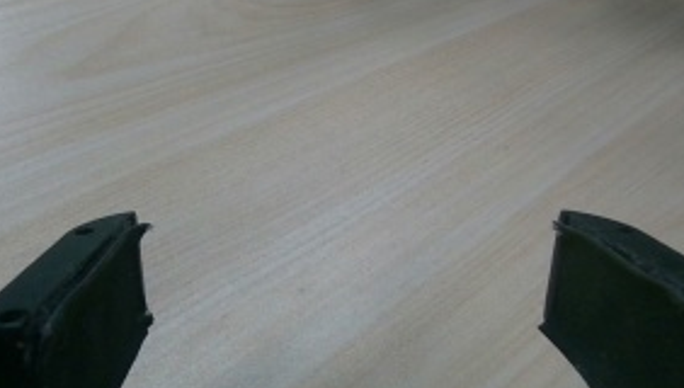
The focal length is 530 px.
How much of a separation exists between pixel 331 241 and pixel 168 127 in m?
0.066

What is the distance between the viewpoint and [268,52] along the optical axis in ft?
0.683

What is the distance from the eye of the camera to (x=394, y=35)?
0.771ft

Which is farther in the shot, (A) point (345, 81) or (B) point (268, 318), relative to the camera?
(A) point (345, 81)

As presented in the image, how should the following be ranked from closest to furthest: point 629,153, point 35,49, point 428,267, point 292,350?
point 292,350 → point 428,267 → point 35,49 → point 629,153

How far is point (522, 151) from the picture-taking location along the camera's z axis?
0.202m

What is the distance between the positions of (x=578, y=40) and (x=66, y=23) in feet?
0.764

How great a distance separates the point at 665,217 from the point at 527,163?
5.1cm

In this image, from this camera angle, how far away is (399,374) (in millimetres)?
133

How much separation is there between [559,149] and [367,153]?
7.8 cm

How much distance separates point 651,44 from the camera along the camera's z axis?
0.281 metres

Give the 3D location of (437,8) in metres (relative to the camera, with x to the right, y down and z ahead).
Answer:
(0.046, -0.090, 0.259)

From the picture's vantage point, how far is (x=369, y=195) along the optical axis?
0.558 feet

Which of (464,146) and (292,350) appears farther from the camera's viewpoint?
(464,146)

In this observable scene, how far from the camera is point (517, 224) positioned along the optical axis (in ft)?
0.580

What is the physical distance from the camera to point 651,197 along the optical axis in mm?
201

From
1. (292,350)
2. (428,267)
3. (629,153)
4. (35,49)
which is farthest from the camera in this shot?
(629,153)

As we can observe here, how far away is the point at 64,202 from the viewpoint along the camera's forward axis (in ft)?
0.468

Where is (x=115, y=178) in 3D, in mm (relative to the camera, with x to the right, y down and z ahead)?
(-68, -5, 152)

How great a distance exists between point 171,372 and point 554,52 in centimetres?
22.2

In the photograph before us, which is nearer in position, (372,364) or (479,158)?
(372,364)

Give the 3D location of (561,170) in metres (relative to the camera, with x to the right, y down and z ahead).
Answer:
(0.080, -0.008, 0.199)
